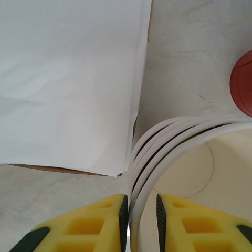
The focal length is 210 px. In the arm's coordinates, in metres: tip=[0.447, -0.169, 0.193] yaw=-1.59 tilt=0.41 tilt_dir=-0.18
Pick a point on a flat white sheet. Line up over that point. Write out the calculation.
Flat white sheet: pixel (54, 78)
Going straight down, the gripper lands at: (142, 204)
Offset right in the image ~ -0.073 m
Offset up in the image ~ 0.076 m
Image right, in the arm's axes = (cos(yaw), sin(yaw)) = (cos(-1.59), sin(-1.59)) = (-0.019, -1.000)
Image up, in the arm's axes = (-sin(yaw), cos(yaw)) = (1.000, -0.019)
Move = offset right * image right + offset up * image up = -0.073 * (-0.019, -1.000) + 0.076 * (1.000, -0.019) = (0.077, 0.072) m
Goal = tip + move = (0.447, -0.169) + (0.077, 0.072) = (0.524, -0.097) m
Length of the move = sqrt(0.077**2 + 0.072**2) = 0.105 m
Lined up before the move (within 0.02 m)? 0.105 >= 0.02, so no
